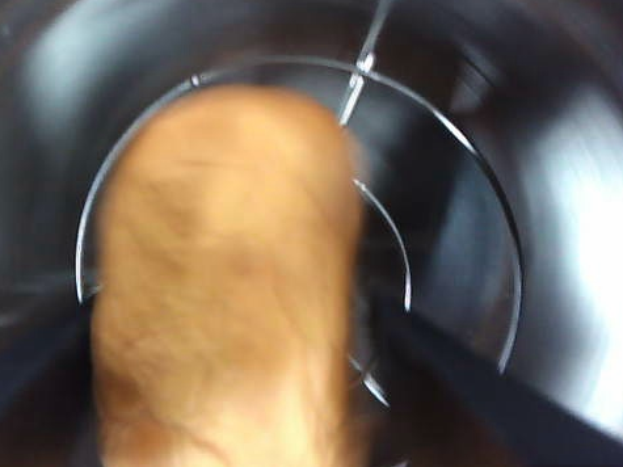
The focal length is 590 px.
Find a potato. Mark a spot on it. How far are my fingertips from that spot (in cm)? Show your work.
Where the fingertips would meet: pixel (238, 311), depth ≈ 12.3 cm
Potato: pixel (219, 289), depth ≈ 9.2 cm
Forward = object depth − fingertip depth = 9.2 − 12.3 = -3.1 cm
Right of the fingertips ≈ -0.3 cm
Down from the fingertips ≈ -1.1 cm
Total distance = √(forward² + right² + down²) = √((-3.1)² + (-0.3)² + (-1.1)²) = 3.3 cm
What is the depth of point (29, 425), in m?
0.088
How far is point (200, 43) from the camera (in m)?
0.112
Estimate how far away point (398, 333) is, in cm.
10.1
